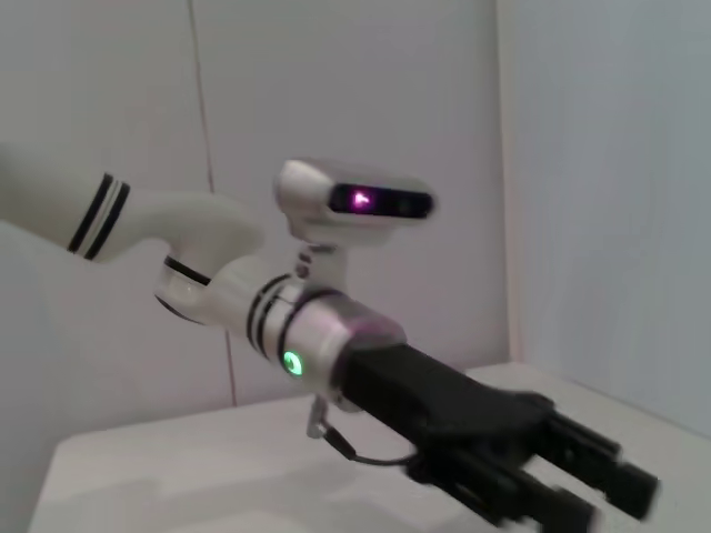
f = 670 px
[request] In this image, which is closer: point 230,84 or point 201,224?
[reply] point 201,224
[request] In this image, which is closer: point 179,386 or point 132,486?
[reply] point 132,486
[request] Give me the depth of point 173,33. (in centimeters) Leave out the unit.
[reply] 63.5
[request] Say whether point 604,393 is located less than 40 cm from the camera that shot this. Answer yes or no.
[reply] No.
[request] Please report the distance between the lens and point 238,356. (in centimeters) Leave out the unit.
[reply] 70.5
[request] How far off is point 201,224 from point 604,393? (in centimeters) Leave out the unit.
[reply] 44.8
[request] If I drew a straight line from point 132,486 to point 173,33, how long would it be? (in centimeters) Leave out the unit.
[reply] 40.6
